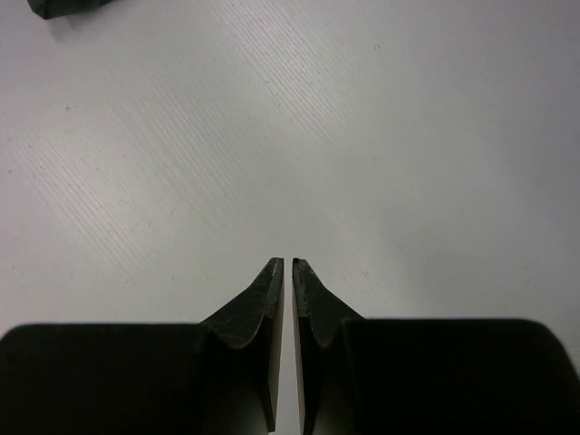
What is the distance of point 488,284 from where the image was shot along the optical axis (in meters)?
0.27

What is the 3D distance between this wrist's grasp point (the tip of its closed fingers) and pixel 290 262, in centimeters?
12.5

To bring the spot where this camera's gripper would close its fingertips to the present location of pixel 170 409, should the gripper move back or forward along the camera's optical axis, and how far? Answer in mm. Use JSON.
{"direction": "back", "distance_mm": 113}

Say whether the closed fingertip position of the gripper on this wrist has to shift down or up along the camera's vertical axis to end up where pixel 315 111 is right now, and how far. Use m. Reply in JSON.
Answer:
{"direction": "up", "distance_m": 0.100}

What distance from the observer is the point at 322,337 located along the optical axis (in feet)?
0.22

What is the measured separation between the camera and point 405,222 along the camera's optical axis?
27.1cm

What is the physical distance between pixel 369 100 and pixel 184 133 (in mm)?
142

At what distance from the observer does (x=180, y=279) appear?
10.90 inches

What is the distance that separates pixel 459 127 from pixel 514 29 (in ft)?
0.27

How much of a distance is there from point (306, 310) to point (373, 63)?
9.19 inches

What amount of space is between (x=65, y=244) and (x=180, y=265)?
0.09 meters

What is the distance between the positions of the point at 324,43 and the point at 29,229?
27.2 centimetres

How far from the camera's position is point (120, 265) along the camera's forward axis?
278mm

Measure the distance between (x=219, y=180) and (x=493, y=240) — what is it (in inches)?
8.39

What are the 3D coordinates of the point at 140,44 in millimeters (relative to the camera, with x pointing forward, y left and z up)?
(271, 112, 131)

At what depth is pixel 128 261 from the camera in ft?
0.91

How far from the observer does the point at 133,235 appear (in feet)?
0.91

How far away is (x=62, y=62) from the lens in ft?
0.90

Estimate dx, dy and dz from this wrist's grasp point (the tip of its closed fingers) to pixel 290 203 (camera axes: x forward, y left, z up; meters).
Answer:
(0.123, -0.003, 0.030)

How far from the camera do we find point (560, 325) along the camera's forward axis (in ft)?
0.89

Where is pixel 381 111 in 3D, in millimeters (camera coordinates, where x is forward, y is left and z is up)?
(267, -72, 78)

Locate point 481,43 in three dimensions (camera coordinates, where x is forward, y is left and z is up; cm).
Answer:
(26.3, -14.5, 12.8)
